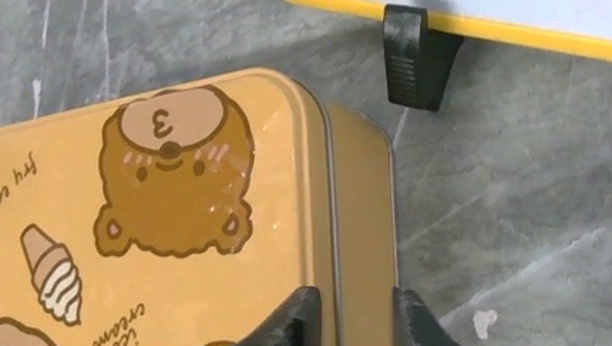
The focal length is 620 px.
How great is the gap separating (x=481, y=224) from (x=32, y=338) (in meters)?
0.156

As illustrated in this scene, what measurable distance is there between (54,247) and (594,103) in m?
0.180

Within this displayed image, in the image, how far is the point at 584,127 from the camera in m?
0.181

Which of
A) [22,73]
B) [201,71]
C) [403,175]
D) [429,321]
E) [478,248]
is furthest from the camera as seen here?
[22,73]

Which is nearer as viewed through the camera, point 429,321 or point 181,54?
point 429,321

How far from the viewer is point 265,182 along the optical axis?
0.176 m

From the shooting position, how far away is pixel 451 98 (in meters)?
0.209

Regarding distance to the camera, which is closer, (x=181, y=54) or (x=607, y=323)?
(x=607, y=323)

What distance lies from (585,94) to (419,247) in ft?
0.239

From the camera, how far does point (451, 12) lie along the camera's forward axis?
18.3cm

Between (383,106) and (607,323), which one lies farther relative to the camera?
(383,106)

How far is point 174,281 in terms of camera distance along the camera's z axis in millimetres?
188

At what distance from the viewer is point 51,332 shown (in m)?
0.211

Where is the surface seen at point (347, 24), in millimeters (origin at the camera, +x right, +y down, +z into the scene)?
(17, -56, 239)

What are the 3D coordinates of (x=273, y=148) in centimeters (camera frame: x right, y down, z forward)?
(-0.8, -0.6, 17.6)

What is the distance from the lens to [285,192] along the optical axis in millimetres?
172

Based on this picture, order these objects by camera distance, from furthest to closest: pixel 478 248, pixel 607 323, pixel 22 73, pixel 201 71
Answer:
1. pixel 22 73
2. pixel 201 71
3. pixel 478 248
4. pixel 607 323

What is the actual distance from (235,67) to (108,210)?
93 mm

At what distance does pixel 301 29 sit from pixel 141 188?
0.095m

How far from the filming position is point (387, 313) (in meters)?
0.192

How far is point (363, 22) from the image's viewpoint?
9.25 inches

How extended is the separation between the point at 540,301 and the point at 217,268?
9.8cm

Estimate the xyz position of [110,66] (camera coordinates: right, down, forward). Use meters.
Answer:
(-0.095, -0.052, 0.321)
